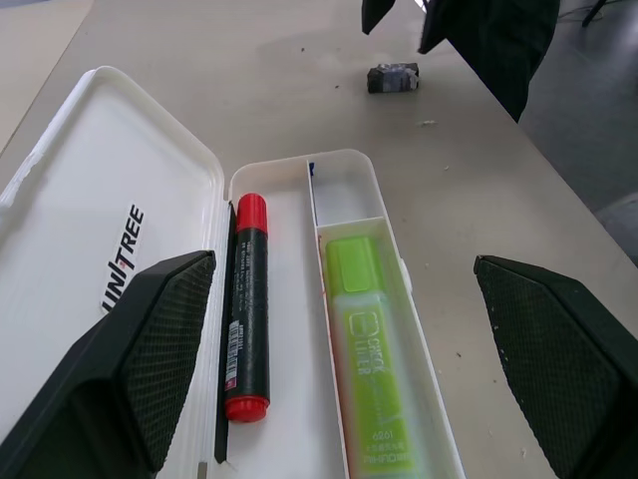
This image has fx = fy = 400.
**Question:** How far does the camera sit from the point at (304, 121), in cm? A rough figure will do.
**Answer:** approximately 31 centimetres

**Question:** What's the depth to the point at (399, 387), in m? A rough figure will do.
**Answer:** approximately 0.16 metres

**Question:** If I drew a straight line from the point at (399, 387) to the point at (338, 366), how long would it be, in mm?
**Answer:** approximately 27 millimetres

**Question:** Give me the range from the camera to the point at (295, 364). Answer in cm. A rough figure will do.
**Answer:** approximately 18 centimetres

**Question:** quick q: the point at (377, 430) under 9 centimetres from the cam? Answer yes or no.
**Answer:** no

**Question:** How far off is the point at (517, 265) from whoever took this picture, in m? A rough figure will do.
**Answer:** approximately 0.09 metres

